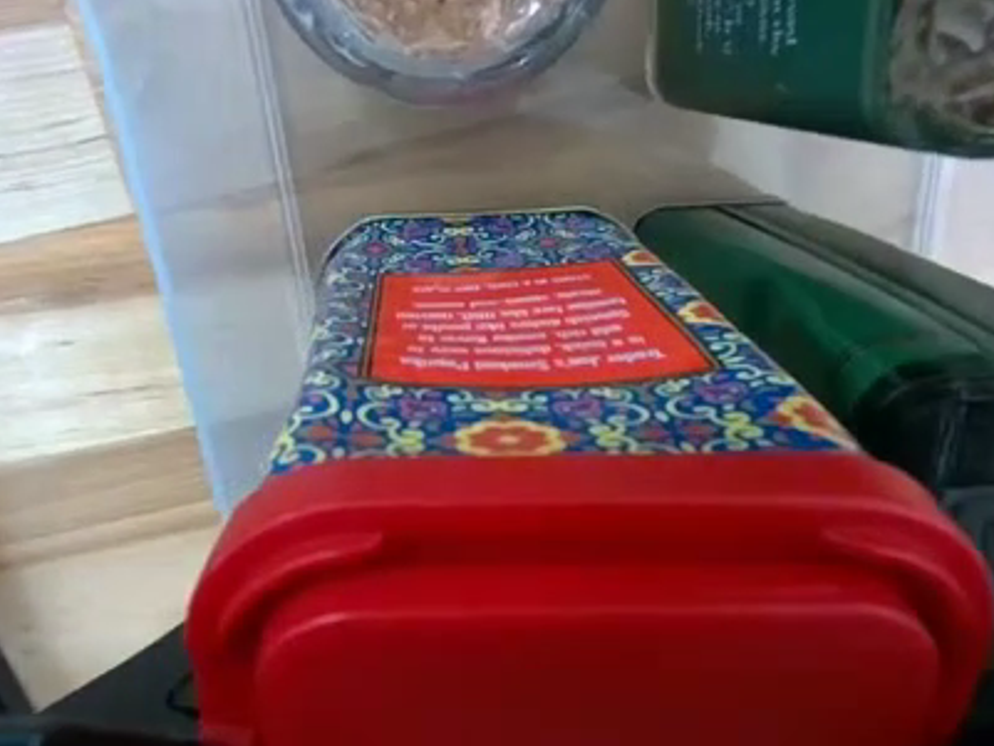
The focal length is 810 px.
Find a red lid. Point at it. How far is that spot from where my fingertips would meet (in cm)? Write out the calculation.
Where the fingertips would meet: pixel (503, 549), depth ~ 11.0 cm
Red lid: pixel (551, 650), depth ~ 4.9 cm
Ahead = object depth - fingertip depth = 4.9 - 11.0 = -6.1 cm
Right of the fingertips ~ -0.3 cm
Down from the fingertips ~ -0.4 cm
Straight-line distance = sqrt(ahead**2 + right**2 + down**2) = sqrt((-6.1)**2 + (-0.3)**2 + (-0.4)**2) = 6.1 cm
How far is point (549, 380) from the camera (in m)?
0.070
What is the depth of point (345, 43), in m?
0.137
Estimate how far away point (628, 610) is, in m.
0.048
